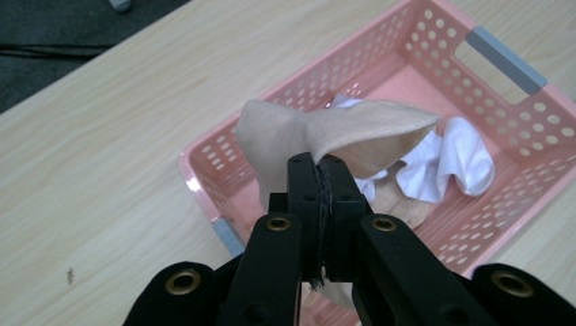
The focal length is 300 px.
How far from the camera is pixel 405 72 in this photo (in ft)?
1.150

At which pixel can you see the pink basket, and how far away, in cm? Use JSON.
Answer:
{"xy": [435, 41], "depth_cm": 30.7}

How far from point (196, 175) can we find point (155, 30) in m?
0.258

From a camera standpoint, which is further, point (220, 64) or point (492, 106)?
point (220, 64)

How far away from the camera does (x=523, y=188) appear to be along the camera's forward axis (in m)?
0.260

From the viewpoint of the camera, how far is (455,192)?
0.305 m

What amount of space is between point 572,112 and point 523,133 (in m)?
0.046

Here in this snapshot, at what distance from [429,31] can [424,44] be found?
0.053 feet

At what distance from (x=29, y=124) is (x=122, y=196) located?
0.154 metres

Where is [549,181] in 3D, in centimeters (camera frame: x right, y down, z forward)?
(21.3, 1.5, 23.6)

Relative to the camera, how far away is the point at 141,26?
46.63 inches

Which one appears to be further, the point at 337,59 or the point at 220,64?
the point at 220,64

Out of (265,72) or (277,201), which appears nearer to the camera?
(277,201)

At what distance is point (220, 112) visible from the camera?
13.53 inches

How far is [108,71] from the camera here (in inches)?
14.36

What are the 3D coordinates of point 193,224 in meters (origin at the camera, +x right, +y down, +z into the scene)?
(-0.096, 0.065, 0.305)

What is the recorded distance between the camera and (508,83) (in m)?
0.353

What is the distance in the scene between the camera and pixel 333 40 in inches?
14.66
